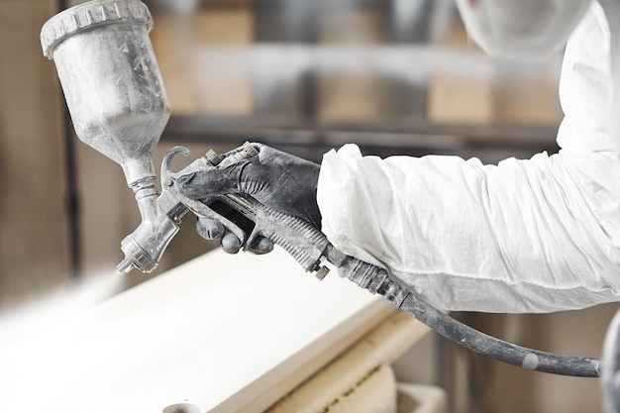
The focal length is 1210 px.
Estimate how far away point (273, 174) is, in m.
1.378
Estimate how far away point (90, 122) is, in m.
1.392
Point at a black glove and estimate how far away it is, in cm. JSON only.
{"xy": [260, 185], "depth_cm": 137.9}
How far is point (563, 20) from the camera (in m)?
1.190
